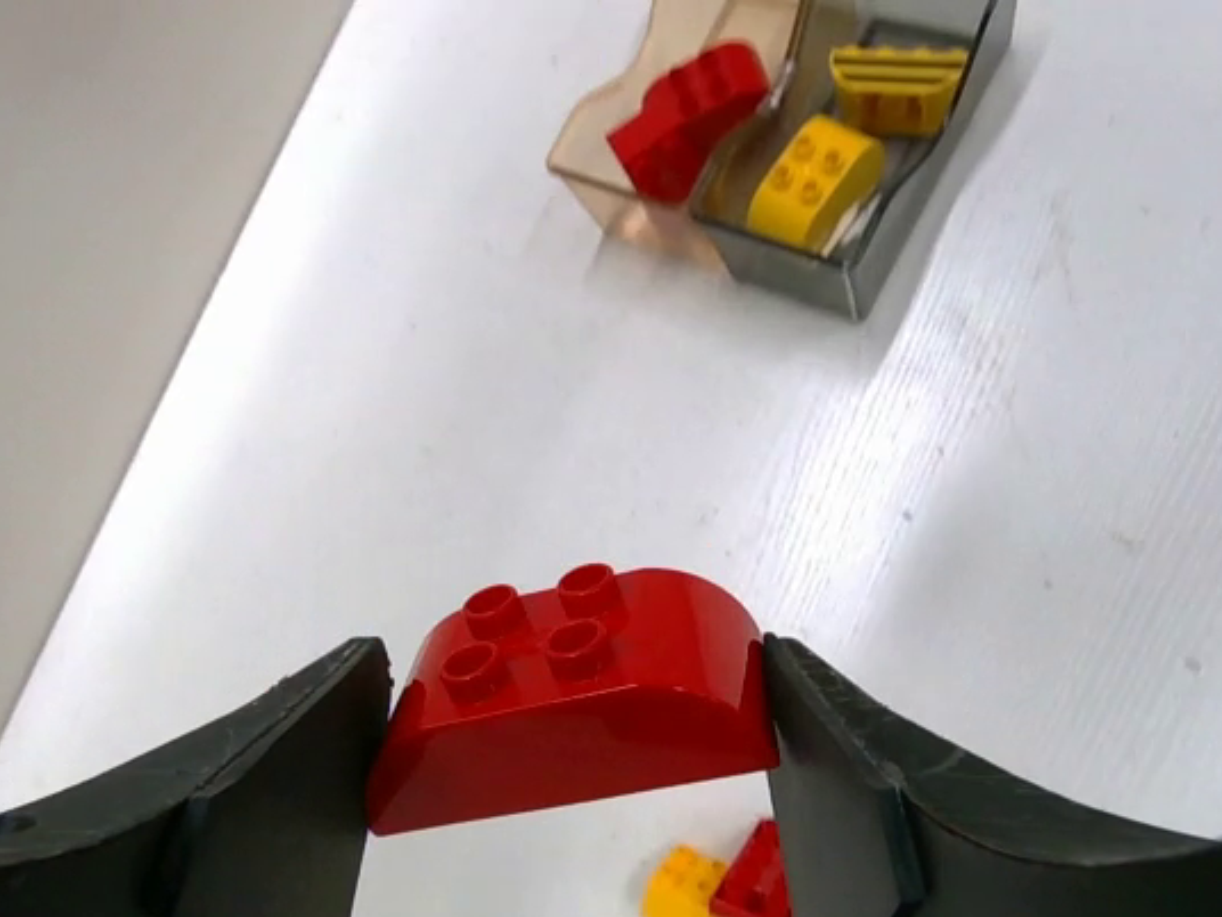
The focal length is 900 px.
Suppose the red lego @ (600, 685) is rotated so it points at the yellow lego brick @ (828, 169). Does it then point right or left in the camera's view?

right

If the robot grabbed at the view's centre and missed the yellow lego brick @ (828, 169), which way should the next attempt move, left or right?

right

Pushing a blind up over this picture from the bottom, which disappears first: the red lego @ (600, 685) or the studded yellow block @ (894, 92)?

the red lego

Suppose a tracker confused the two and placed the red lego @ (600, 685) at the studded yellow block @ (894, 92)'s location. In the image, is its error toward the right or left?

right

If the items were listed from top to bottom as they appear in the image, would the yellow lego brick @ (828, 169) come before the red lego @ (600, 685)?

yes

